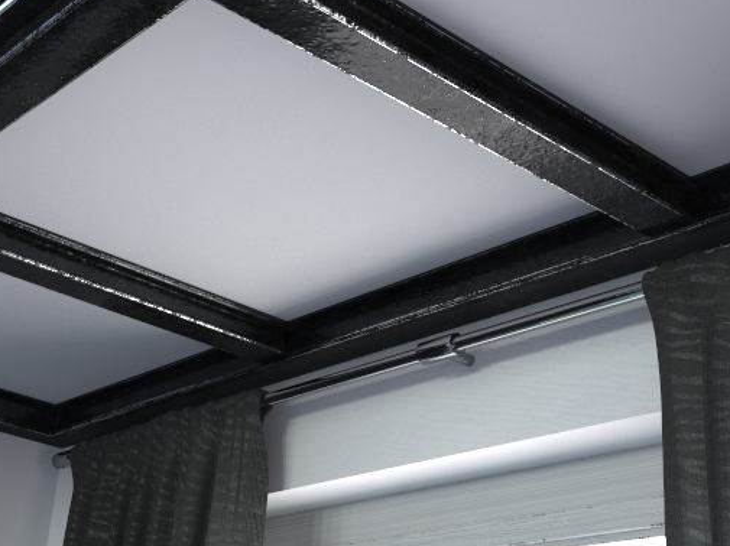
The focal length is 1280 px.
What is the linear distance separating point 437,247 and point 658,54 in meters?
0.63

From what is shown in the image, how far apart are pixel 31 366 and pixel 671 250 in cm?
150

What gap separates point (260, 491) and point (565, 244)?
758 mm

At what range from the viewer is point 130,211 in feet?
6.64

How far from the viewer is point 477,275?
6.93 feet

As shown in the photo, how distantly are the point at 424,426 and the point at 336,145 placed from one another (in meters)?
0.60

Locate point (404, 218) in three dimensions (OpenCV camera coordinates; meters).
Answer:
(0.06, -0.08, 1.98)

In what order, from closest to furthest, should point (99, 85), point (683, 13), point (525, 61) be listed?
point (683, 13) < point (525, 61) < point (99, 85)

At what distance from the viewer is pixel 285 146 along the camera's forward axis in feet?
5.89

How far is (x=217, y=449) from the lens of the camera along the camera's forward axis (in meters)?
2.44

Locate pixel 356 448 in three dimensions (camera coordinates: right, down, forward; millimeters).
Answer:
(-16, 312, 2282)

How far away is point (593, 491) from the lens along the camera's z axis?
6.64 feet

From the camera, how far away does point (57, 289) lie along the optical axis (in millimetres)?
2171

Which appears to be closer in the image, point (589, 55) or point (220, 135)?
point (589, 55)

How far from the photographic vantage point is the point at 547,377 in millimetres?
1997

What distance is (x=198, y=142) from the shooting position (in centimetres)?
180

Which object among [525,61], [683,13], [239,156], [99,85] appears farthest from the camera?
[239,156]

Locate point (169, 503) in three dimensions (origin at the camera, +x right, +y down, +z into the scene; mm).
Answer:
(-380, 448, 2486)

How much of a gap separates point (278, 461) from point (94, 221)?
64cm

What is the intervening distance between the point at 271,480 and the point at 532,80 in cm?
112

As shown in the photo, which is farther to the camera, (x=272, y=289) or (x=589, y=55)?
(x=272, y=289)

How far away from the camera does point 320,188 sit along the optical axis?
6.26 feet

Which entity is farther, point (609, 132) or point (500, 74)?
point (609, 132)
